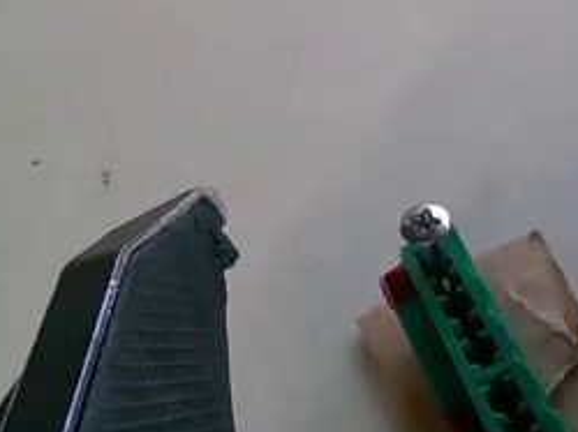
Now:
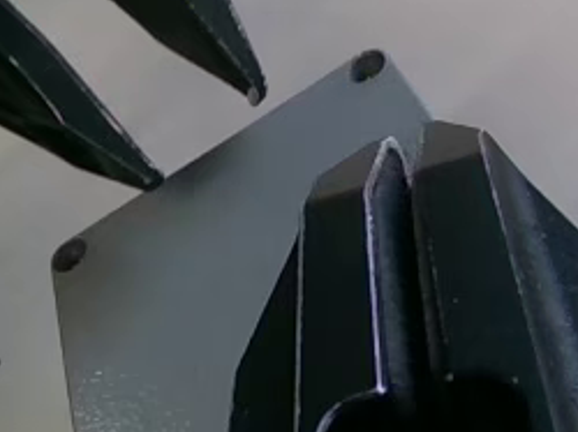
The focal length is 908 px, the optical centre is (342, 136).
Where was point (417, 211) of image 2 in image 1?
on the gripper
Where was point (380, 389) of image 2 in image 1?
on the gripper
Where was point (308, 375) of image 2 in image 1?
on the gripper
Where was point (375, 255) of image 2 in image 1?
on the gripper
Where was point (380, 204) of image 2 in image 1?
on the gripper
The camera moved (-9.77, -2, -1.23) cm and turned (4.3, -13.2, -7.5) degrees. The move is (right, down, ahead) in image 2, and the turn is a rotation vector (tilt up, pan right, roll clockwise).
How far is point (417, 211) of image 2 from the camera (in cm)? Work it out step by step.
In image 1: it moves with the camera, so can't triangulate
Estimated depth ~ 7.8 cm
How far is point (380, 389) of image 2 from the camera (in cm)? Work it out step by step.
In image 1: it moves with the camera, so can't triangulate
Estimated depth ~ 6.2 cm
